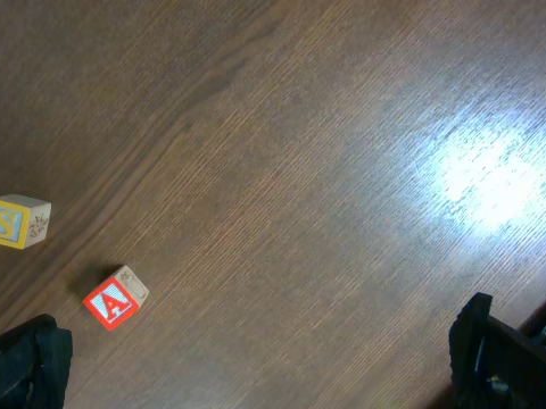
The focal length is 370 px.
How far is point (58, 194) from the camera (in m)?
0.282
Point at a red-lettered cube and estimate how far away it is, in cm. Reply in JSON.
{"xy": [114, 301], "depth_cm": 26.2}
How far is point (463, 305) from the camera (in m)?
0.302
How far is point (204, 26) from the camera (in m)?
0.271
